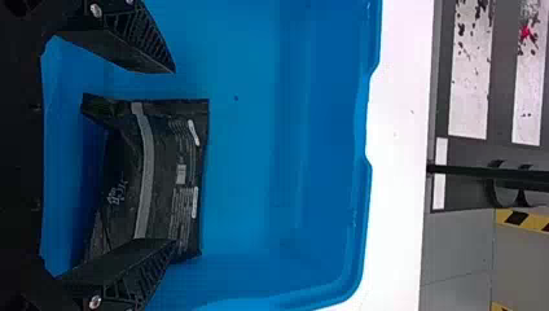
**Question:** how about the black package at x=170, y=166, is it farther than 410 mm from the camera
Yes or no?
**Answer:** No

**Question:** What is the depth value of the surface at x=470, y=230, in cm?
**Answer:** 174.3

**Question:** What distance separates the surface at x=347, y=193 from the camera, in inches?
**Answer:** 9.8

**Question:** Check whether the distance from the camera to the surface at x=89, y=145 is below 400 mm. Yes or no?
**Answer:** Yes

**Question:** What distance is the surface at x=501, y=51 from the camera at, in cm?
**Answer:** 181.2

